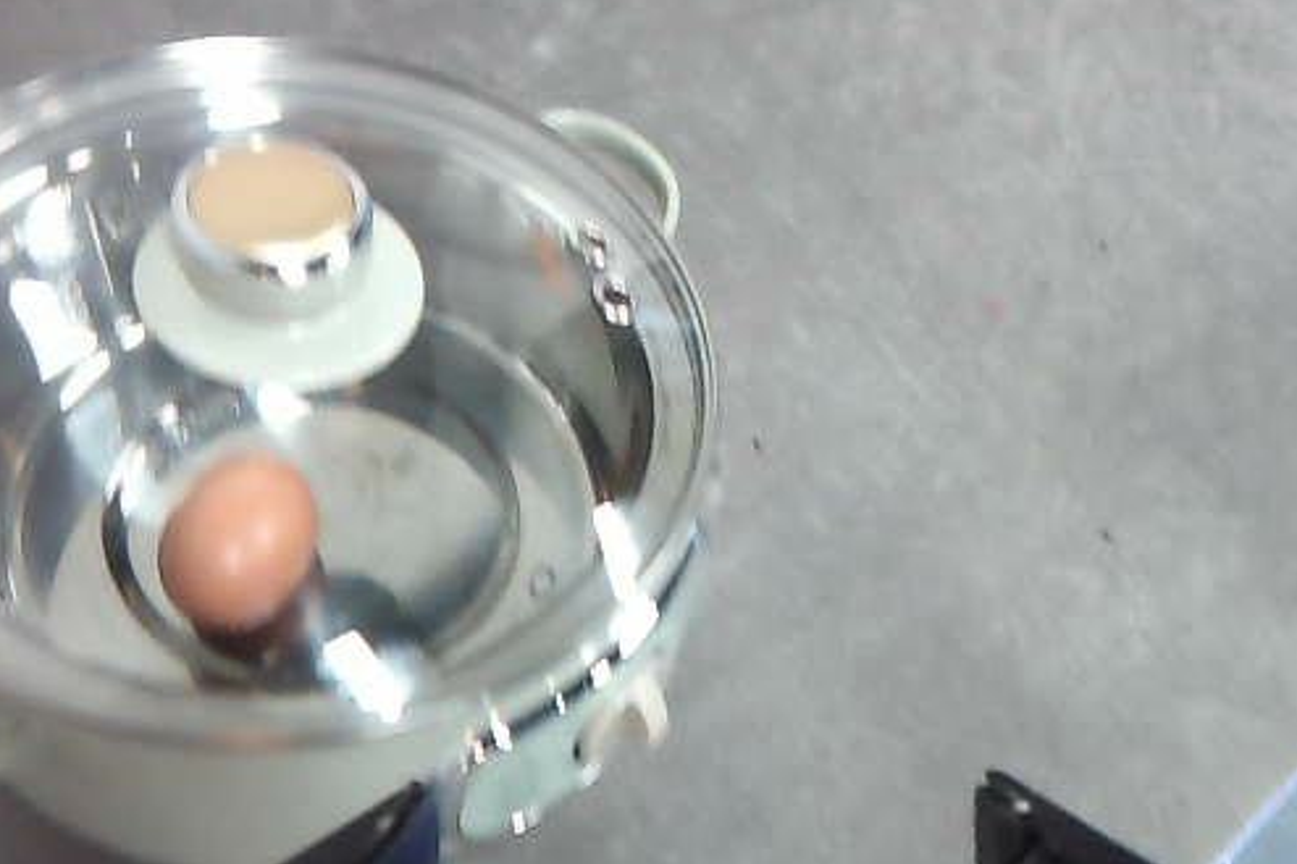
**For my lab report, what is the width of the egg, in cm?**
About 5.2 cm.

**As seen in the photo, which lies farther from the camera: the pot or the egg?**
Farther: the egg

